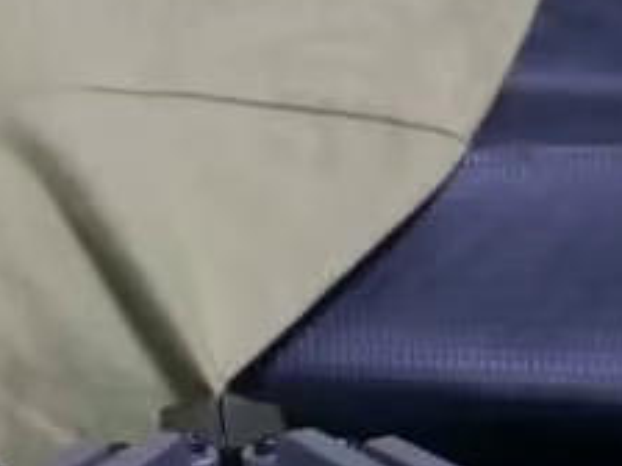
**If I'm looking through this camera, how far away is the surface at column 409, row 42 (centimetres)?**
Maybe 32.3 cm.

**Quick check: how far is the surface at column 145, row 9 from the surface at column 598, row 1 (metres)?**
Best guess: 0.160 m.

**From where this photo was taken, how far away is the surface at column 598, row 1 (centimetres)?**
Its depth is about 33.6 cm.

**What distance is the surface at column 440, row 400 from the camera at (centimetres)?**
The depth is 26.1 cm.

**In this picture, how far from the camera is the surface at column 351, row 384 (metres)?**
About 0.261 m.

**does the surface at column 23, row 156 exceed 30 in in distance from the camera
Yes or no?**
No

